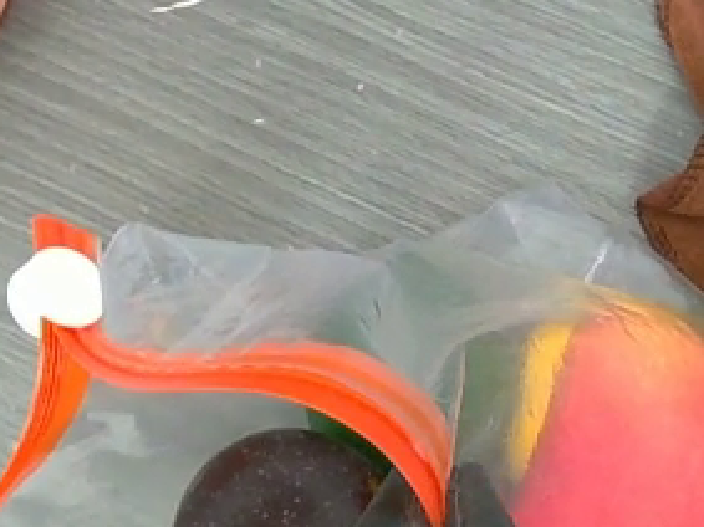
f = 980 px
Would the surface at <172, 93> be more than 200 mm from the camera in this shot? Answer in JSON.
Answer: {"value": true}
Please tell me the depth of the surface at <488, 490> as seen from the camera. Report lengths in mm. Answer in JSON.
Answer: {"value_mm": 125}
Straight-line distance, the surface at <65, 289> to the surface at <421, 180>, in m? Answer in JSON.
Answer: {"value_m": 0.223}
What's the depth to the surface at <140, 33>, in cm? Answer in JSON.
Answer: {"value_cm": 42.0}
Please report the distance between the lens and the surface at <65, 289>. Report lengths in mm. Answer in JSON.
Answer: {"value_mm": 179}
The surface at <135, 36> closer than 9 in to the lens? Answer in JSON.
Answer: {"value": false}
